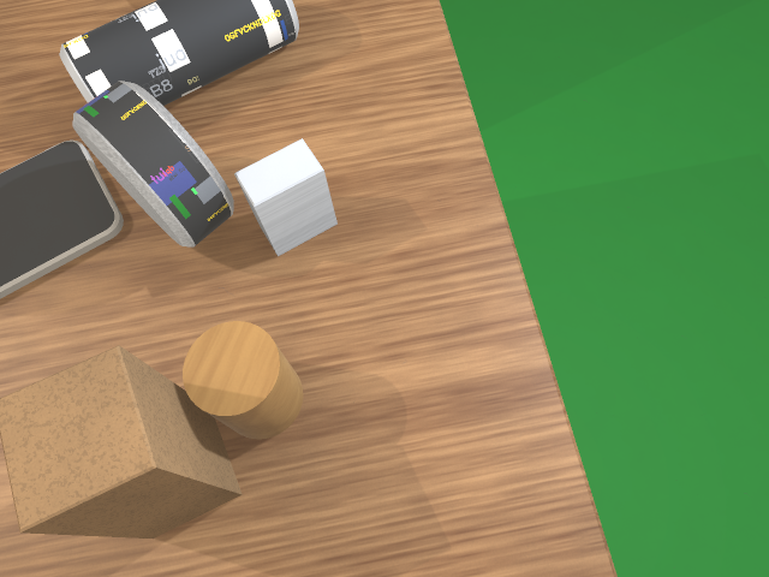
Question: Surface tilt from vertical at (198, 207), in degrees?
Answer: 11°

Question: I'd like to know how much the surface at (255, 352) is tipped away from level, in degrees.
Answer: 0°

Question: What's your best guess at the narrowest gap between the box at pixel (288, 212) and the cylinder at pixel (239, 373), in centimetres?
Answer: 5.9 centimetres

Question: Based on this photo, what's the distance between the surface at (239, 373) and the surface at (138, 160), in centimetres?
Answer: 10.7 centimetres

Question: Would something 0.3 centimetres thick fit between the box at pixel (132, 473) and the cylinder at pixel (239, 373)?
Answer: yes

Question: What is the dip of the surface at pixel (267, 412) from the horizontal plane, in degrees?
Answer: 90°

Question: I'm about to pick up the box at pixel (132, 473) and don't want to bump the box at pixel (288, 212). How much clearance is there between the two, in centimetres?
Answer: 8.9 centimetres

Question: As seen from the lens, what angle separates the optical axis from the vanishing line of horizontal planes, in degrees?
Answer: 66°

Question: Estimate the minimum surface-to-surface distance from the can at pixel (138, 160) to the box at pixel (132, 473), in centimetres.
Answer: 7.8 centimetres

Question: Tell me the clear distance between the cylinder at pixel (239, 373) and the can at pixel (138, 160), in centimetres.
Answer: 5.9 centimetres

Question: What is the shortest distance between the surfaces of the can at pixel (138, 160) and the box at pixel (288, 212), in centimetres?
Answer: 0.6 centimetres

